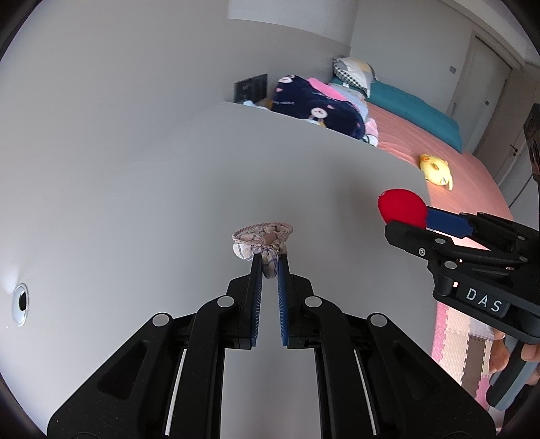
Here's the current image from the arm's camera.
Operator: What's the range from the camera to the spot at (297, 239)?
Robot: The depth is 21.6 cm.
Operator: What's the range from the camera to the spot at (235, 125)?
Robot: The depth is 36.8 cm.
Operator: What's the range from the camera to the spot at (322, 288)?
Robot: The depth is 18.3 cm.
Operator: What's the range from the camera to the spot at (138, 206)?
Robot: The depth is 22.1 cm.
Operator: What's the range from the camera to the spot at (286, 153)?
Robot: The depth is 31.8 cm.
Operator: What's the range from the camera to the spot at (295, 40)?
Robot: The depth is 60.1 cm.
